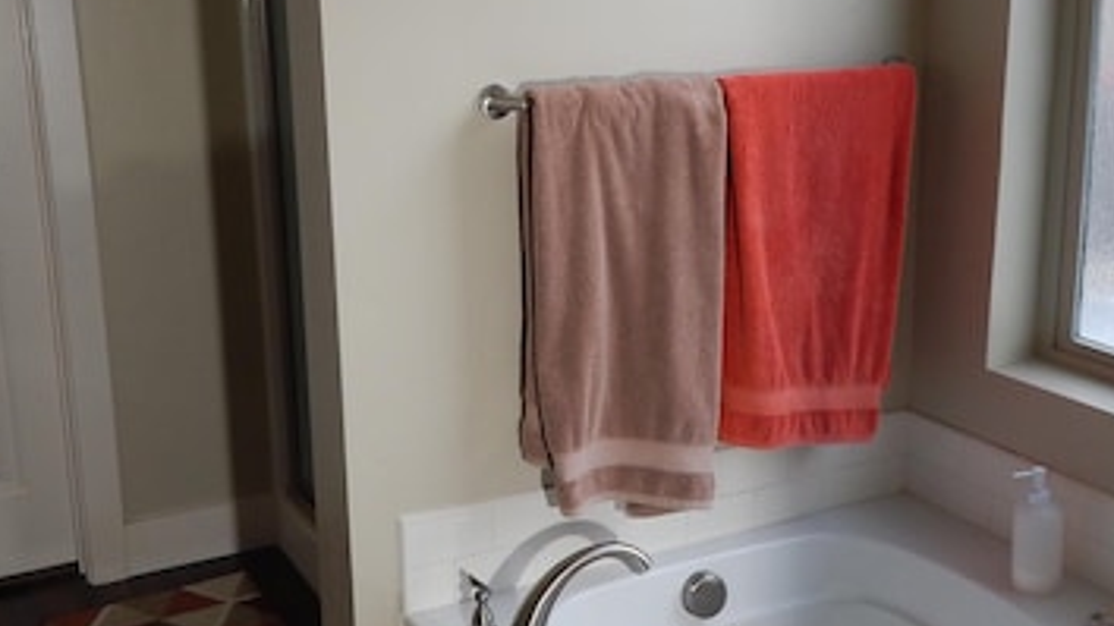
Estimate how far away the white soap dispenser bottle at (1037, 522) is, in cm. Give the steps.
Opposite edges: (1037, 465), (1037, 595)
Actual size ≈ 20.8 cm
Apparent size = 595 − 465 = 130 px
Focal length ≈ 1310 px
Depth = focal length × actual size ÷ apparent size = 1310 × 20.8 ÷ 130 = 209.6 cm
